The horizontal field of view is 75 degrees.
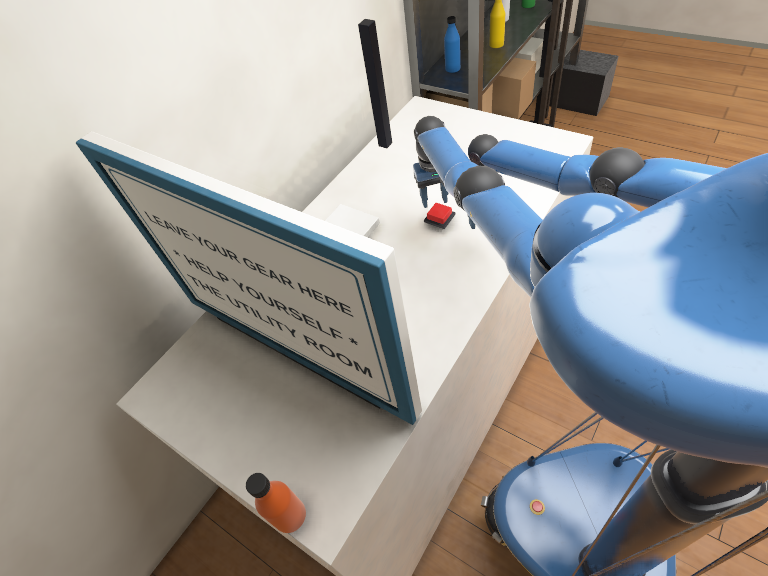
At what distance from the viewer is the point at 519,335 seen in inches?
73.98

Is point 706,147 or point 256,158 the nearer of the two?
point 256,158

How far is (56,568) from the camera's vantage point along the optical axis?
1.518 meters

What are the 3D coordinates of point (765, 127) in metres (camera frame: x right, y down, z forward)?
(2.268, -0.954, 2.992)

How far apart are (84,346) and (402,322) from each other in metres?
0.954

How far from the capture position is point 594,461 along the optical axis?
169.8 cm

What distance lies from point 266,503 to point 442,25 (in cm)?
208.1

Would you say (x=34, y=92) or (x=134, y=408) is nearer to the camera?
(x=34, y=92)

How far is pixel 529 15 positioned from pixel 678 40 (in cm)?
197.7

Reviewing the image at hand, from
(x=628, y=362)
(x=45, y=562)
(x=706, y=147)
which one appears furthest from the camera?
(x=706, y=147)

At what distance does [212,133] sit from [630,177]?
108.7cm

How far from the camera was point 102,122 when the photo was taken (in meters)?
1.155

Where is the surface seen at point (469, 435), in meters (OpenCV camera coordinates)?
(0.299, 0.515, 1.758)

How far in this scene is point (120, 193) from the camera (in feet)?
3.603

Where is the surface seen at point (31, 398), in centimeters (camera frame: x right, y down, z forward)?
(-87.7, 27.5, 125.3)

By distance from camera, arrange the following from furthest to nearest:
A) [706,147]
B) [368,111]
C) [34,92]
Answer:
[706,147]
[368,111]
[34,92]

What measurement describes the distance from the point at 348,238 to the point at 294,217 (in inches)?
4.12

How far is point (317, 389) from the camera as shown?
4.062 ft

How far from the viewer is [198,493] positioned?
6.527ft

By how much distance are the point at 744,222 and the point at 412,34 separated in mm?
1804

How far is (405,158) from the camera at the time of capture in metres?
1.749

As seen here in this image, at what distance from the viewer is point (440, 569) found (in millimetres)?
1800

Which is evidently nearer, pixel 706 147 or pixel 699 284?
pixel 699 284
